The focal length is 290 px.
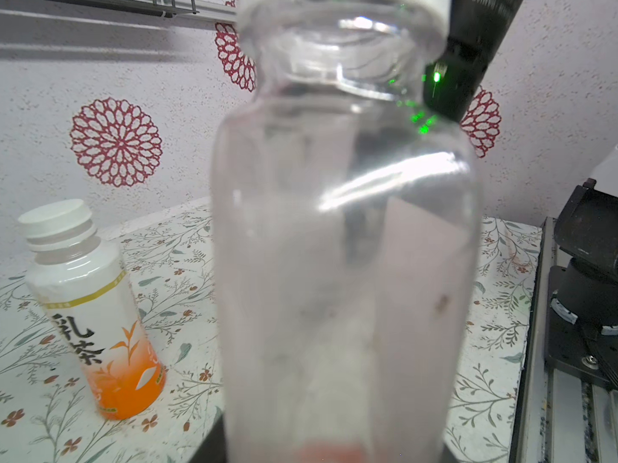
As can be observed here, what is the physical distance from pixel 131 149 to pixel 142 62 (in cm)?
16.9

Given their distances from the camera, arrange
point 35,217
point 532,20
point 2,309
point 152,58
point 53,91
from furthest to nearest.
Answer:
point 152,58 → point 53,91 → point 532,20 → point 2,309 → point 35,217

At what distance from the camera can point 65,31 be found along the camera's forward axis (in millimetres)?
522

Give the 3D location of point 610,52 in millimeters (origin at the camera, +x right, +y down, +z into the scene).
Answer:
(492, -274, 434)

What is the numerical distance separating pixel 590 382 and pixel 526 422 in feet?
0.298

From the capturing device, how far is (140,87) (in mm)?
625

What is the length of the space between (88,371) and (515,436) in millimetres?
368

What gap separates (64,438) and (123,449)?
59 mm

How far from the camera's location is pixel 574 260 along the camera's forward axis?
30.9 centimetres

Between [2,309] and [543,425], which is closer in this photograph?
[543,425]

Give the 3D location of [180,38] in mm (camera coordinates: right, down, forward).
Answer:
(-284, -404, 655)

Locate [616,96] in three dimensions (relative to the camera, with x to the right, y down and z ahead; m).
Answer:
(0.518, -0.212, 0.448)

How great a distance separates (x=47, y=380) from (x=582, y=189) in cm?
59.1

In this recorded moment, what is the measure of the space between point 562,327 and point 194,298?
462mm

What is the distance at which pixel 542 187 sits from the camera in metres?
0.554

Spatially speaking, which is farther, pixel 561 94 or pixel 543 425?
pixel 561 94

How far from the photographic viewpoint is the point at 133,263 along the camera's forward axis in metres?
0.501

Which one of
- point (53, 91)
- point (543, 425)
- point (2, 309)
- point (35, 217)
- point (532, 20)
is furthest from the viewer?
point (53, 91)

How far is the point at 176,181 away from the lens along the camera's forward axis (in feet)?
2.383

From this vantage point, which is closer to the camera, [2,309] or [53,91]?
[2,309]

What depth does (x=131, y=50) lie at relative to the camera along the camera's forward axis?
1.959 ft

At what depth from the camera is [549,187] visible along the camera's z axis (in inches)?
21.55

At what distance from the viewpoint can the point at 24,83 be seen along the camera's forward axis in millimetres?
502
